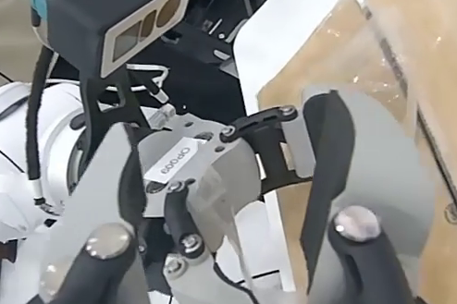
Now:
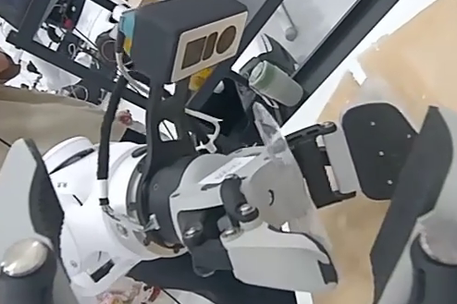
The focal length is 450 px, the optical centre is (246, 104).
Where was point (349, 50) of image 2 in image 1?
out of view
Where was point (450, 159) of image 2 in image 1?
moved
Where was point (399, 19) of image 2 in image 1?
out of view
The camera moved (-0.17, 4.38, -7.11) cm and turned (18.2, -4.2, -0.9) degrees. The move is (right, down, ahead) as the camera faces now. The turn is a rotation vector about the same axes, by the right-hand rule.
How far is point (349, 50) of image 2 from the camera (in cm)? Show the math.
Same point in image 1: out of view, so can't triangulate
Depth ≈ 105.2 cm
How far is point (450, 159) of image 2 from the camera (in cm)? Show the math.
Same point in image 1: it moved, so can't triangulate
Depth ≈ 8.6 cm
